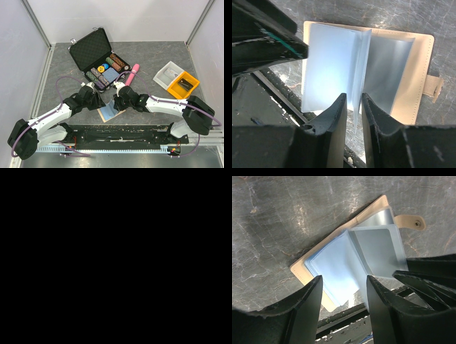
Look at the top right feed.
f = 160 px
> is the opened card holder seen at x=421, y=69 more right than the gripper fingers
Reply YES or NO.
YES
